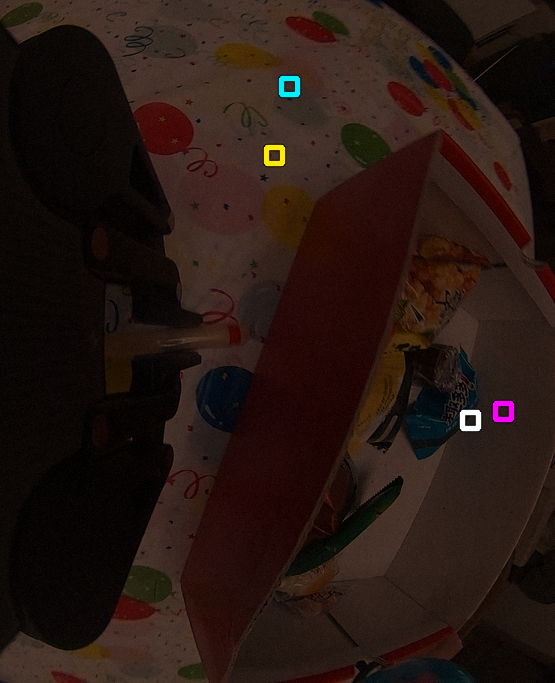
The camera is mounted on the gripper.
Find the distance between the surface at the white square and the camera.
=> 0.219 metres
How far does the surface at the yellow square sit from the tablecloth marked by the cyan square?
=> 0.069 metres
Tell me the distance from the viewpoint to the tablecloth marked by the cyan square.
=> 0.177 metres
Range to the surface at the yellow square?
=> 0.177 metres
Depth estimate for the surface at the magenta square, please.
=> 0.194 metres
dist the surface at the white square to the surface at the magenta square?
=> 0.032 metres
